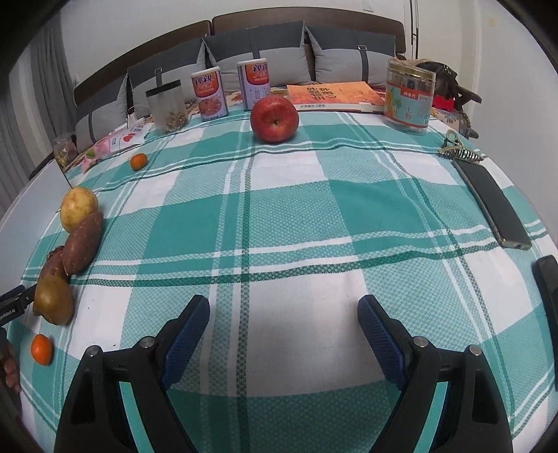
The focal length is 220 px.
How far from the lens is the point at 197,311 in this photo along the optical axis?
102mm

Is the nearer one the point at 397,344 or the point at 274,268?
the point at 397,344

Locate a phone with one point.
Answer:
[493, 206]

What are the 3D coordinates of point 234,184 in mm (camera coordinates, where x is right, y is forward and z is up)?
(-50, 218, 58)

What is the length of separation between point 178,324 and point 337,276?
102 millimetres

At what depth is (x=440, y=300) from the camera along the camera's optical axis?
0.12m

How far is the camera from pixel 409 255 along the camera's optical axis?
141 millimetres

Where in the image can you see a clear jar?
[166, 106]

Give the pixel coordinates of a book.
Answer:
[334, 95]

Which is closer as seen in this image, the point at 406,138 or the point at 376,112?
the point at 406,138

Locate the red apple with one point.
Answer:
[274, 119]

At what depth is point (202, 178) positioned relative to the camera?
0.24m

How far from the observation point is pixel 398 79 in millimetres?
244

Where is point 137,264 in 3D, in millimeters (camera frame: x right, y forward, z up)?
(-130, 161, -22)

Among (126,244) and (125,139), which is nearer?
(126,244)

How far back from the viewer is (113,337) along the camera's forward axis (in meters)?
0.12

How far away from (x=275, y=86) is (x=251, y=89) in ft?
2.70

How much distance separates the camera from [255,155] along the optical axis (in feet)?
0.84

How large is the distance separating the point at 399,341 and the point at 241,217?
154 mm

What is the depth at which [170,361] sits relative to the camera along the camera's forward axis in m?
0.06

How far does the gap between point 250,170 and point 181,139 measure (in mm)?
222
